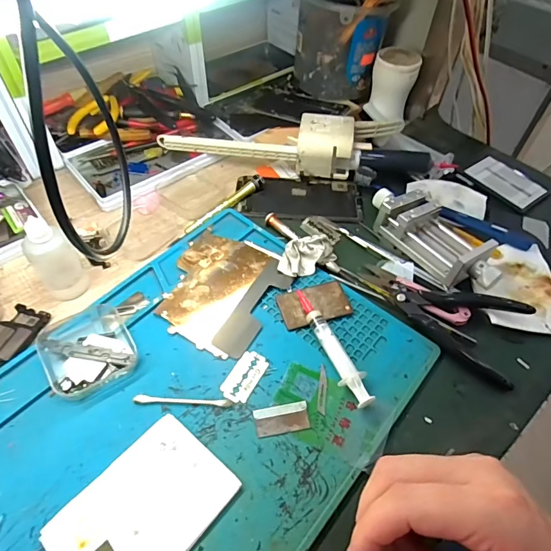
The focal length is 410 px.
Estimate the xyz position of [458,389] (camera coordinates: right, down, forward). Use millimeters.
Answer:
(144, 90, 324)

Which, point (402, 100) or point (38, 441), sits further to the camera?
point (402, 100)

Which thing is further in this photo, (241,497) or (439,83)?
(439,83)

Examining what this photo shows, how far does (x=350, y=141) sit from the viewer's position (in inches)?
17.10

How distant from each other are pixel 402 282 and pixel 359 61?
0.30m

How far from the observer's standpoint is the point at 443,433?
0.30m

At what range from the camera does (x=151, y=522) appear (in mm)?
257

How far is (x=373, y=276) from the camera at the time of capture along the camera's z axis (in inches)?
15.21

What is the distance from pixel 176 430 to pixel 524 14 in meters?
1.11

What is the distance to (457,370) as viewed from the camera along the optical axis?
0.33 meters

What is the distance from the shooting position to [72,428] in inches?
11.48

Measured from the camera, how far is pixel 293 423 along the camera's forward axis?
0.978ft

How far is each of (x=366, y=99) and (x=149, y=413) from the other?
46.7 centimetres

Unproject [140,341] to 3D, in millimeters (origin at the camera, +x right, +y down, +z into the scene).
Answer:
(-109, 53, 334)

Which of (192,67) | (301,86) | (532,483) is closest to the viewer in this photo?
(192,67)

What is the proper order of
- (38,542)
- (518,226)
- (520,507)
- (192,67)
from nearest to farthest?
(520,507) < (38,542) < (518,226) < (192,67)

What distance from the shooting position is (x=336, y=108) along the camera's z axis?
531mm

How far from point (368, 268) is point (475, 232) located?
0.12m

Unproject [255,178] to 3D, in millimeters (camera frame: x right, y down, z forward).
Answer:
(-22, -106, 448)

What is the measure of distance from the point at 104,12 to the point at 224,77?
0.22 m

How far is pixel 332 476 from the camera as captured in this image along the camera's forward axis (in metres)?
0.28

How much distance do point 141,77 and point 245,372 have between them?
0.43 meters

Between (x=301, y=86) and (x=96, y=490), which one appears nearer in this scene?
(x=96, y=490)
